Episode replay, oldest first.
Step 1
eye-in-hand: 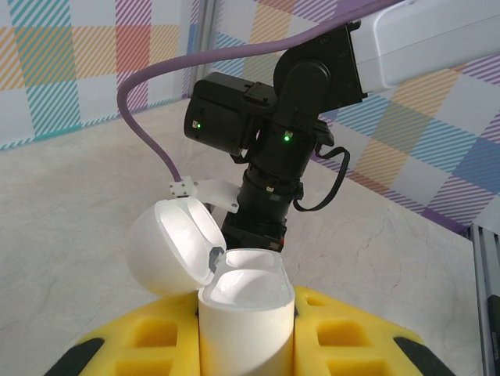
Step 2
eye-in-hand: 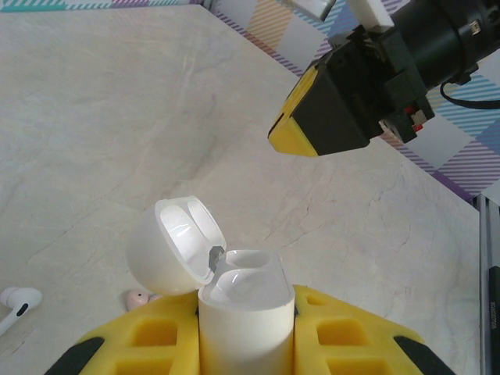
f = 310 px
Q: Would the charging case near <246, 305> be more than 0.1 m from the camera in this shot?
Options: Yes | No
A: No
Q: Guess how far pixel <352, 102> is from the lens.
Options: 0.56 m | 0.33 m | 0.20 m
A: 0.20 m
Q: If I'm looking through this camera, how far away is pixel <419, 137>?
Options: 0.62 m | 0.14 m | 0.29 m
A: 0.62 m
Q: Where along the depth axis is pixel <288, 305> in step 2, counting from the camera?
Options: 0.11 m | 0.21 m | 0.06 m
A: 0.06 m
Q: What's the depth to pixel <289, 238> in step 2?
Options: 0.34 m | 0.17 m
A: 0.34 m
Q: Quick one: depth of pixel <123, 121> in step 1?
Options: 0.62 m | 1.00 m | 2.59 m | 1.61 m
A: 0.62 m
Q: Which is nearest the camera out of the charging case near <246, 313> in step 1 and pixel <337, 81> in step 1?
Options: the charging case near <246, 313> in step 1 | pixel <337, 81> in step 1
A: the charging case near <246, 313> in step 1
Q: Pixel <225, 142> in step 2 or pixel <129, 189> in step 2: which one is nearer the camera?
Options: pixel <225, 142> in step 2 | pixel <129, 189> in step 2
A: pixel <129, 189> in step 2
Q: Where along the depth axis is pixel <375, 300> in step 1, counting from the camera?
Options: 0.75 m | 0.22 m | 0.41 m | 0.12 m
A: 0.41 m
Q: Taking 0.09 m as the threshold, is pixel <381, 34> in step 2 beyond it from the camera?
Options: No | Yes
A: Yes
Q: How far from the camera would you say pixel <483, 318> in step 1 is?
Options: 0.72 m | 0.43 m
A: 0.43 m
